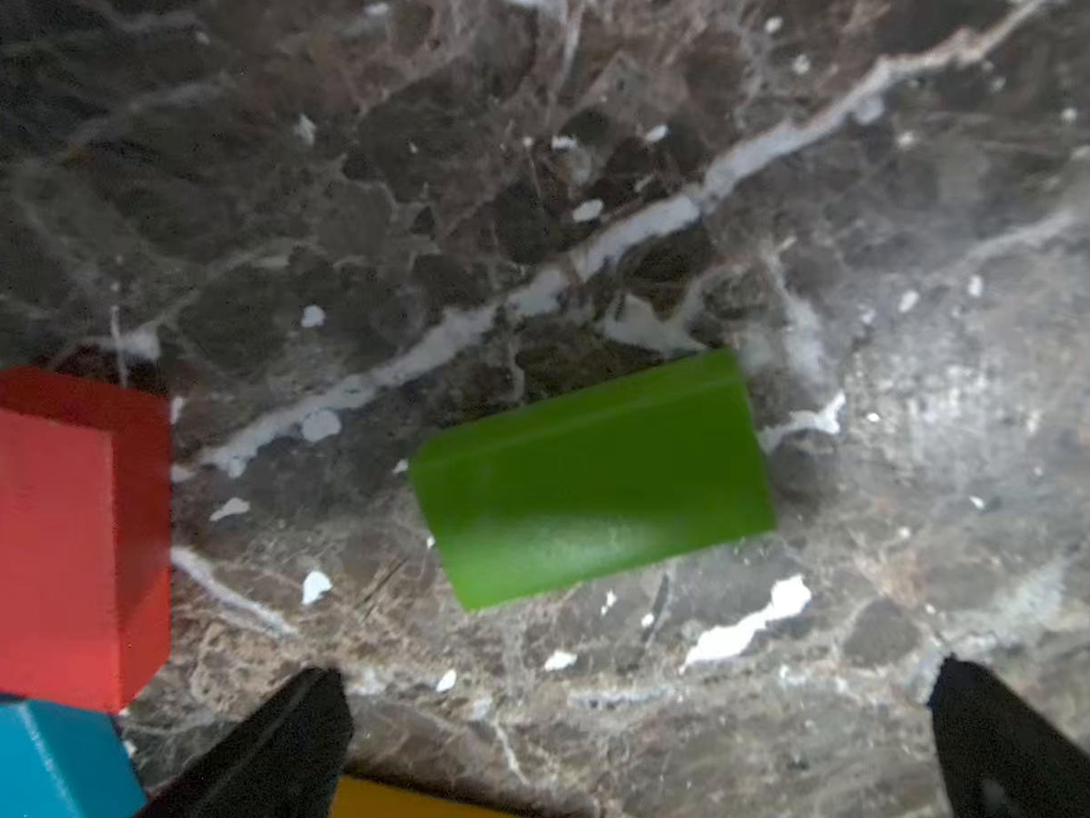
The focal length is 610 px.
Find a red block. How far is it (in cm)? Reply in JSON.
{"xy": [59, 535], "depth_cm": 11.1}
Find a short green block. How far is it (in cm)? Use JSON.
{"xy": [592, 477], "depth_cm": 10.2}
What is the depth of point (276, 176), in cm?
10.6
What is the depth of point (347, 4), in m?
0.098
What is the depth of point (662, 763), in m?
0.143
